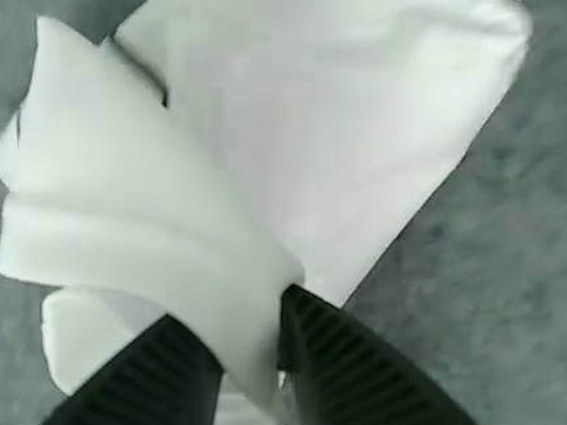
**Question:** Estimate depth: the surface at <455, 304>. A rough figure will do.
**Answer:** roughly 9 in

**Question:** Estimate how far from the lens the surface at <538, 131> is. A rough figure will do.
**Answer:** roughly 8 in

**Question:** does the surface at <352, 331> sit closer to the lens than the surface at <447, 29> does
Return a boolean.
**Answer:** true

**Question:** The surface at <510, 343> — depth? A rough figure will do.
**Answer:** roughly 9 in

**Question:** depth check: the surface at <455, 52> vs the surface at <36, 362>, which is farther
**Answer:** the surface at <36, 362>

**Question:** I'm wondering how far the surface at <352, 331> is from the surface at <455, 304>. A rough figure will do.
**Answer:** roughly 5 in

